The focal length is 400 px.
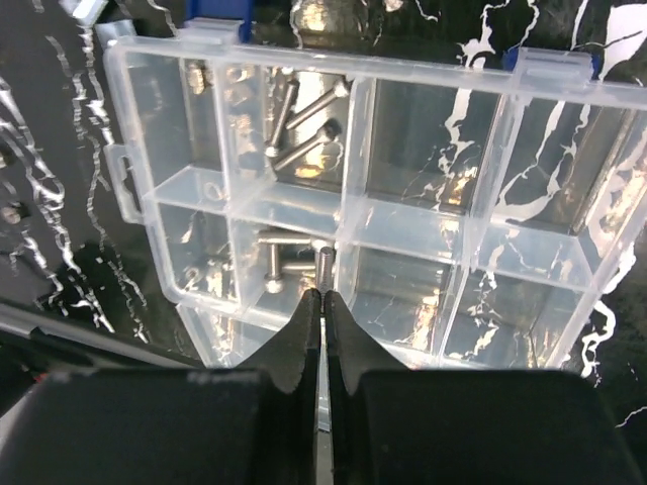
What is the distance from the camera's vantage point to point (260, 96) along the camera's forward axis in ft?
0.595

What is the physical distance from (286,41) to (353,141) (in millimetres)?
50

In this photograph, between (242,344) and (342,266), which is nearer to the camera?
(342,266)

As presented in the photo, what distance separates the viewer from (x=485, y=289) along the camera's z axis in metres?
0.203

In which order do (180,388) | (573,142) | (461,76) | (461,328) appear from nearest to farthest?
(180,388) → (461,76) → (573,142) → (461,328)

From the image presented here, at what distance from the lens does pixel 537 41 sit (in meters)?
0.140

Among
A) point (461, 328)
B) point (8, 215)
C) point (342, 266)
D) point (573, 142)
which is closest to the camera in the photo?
point (573, 142)

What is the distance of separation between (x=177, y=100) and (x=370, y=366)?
173mm

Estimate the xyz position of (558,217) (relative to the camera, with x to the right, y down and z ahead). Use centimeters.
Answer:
(10.1, -1.3, 17.2)

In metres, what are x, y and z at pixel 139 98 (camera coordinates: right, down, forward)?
(-0.082, -0.065, 0.171)

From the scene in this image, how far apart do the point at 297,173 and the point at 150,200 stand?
2.82 inches

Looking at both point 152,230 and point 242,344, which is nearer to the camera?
point 152,230

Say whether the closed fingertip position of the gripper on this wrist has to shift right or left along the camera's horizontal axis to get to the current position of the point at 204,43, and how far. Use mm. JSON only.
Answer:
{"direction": "left", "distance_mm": 43}

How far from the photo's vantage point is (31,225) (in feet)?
0.952

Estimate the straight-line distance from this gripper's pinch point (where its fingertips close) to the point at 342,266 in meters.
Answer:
0.046

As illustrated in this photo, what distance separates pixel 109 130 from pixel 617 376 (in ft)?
1.006

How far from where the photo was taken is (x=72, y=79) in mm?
209

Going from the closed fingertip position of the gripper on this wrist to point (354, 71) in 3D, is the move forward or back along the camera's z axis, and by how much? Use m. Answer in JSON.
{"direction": "back", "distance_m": 0.022}

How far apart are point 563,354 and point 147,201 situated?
20.1 centimetres

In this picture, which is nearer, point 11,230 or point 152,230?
point 152,230

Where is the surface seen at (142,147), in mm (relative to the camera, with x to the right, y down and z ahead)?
(-83, -45, 177)

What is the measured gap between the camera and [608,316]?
0.626ft

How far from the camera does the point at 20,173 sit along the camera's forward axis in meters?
0.262

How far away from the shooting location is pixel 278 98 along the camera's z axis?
180mm

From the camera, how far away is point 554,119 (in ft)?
0.499

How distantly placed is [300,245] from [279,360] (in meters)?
0.141

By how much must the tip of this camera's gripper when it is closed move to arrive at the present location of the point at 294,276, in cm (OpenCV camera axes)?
(-1.8, -0.2, 8.4)
